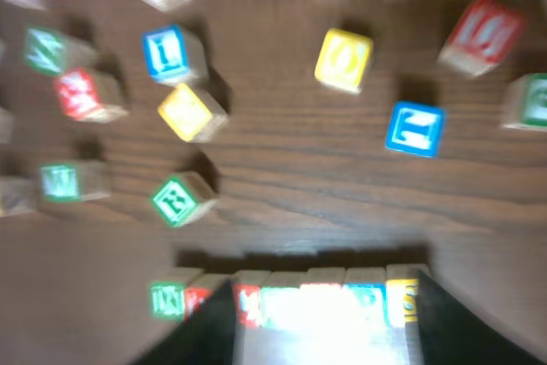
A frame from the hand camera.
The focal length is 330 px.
1. For alignment with the blue cube @ 414,133, how much vertical motion in the tool frame does the gripper need?
1.3 cm up
2. How far ahead of your fingertips is the yellow cube @ 193,115, counting only the way the gripper faces?
About 15.9 cm
3. 30 cm forward along the gripper axis — would that still leave it short of the blue cube @ 414,133? Write 1 for yes and 0 for no.
0
